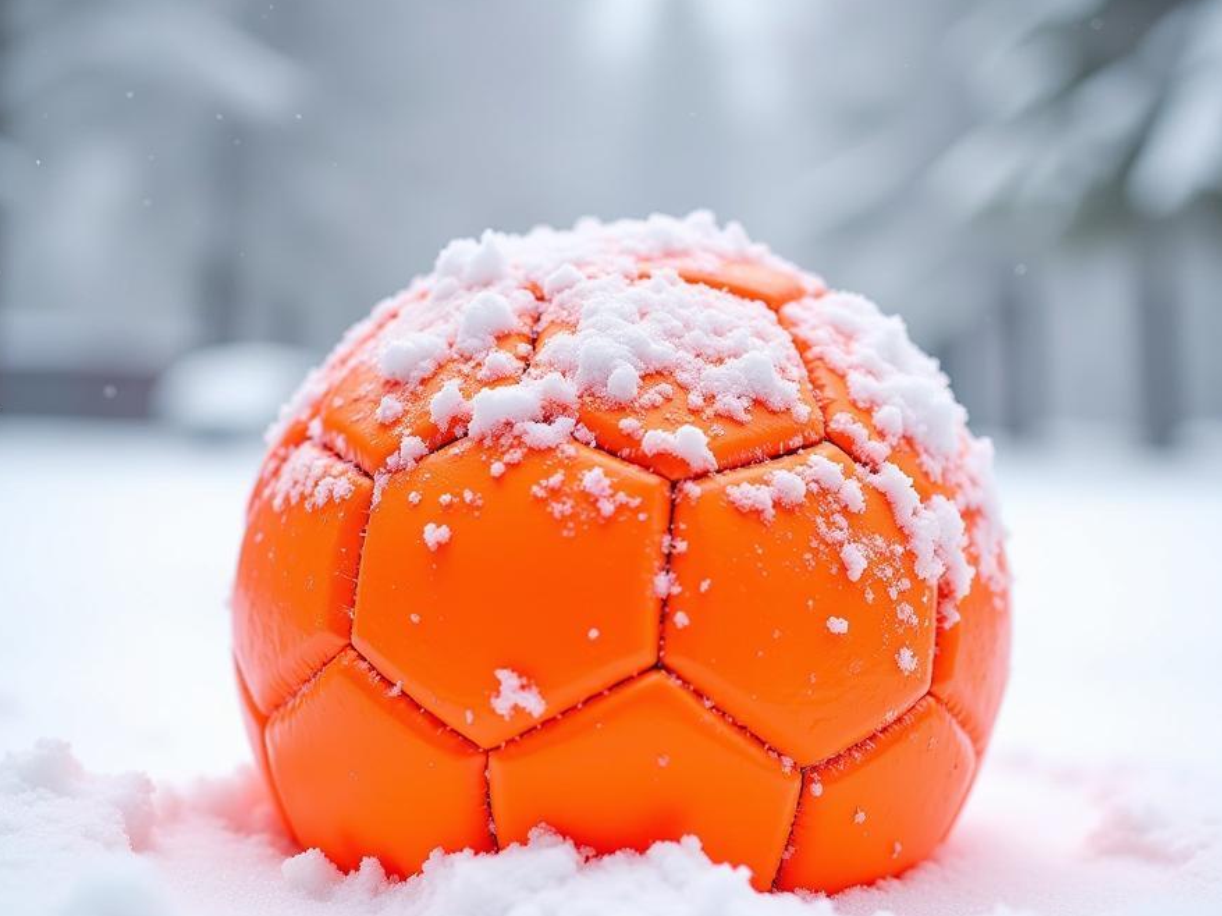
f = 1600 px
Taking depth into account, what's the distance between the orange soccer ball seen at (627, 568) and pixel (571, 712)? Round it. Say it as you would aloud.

Four centimetres.

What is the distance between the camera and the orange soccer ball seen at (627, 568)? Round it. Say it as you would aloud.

Forty-four centimetres.

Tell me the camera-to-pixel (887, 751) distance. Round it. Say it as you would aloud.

Forty-five centimetres.

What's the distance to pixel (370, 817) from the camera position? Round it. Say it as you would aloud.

Forty-five centimetres.

